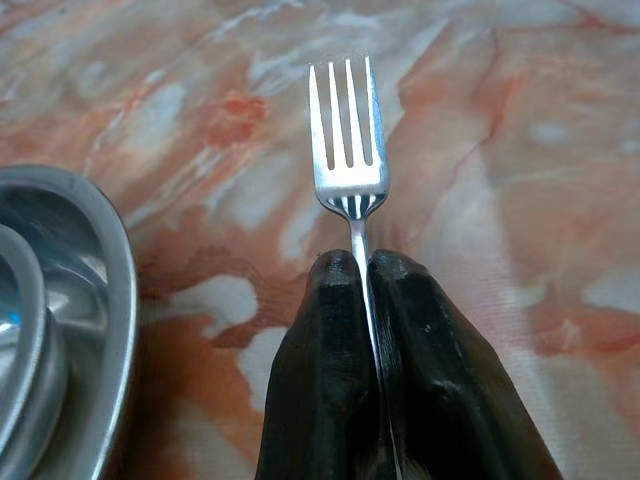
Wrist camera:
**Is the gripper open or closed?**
Closed on the fork's handle

**Depth of the fork at [350, 180] from the viewer? (Unit: inches)**
4.6 in.

**Pixel [233, 16] vs pixel [483, 355]: is the first one nearer the camera?**
Nope.

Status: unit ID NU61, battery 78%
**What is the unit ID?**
NU61

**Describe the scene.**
Two black gripper fingers hold a shiny metal fork upright in the view, with its four tines pointing away. The surface below has a marbled pattern in orange, white and grey. At the left edge, round metal dishes are partly visible, one inside the other.

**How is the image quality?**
Fairly clear but slightly soft

